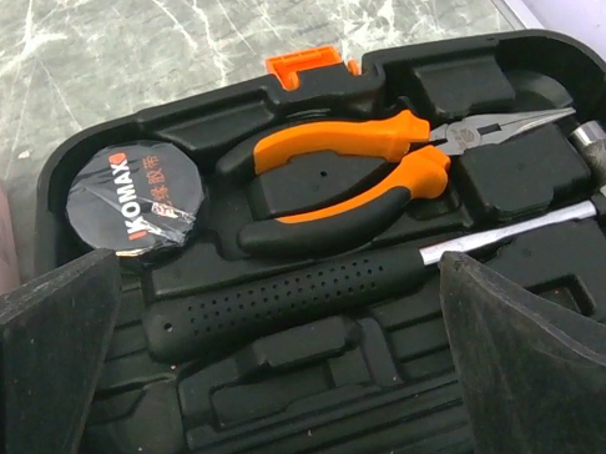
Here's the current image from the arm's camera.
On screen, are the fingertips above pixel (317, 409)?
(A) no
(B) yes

(B) yes

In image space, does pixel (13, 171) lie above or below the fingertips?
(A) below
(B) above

(B) above

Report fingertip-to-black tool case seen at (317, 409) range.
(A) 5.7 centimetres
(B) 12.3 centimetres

(A) 5.7 centimetres

